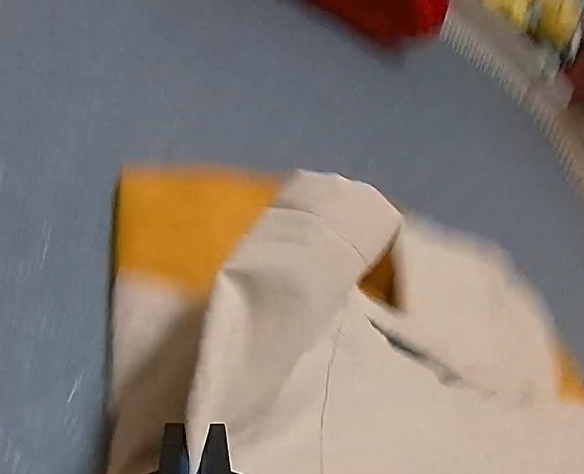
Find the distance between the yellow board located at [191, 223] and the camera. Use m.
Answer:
About 0.260 m.
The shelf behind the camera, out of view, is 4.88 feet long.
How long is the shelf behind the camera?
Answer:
The shelf is 4.88 feet long.
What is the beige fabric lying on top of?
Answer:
A flat orange-yellow item
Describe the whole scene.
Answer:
A wrinkled beige piece of fabric is spread over a flat orange-yellow item on a blue-grey surface, with two dark gripper tips at the bottom edge. A bright red object is partly visible at the top, and some blurry yellow items are in the top right corner.
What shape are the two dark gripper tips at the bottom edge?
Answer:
Narrow and roughly rectangular
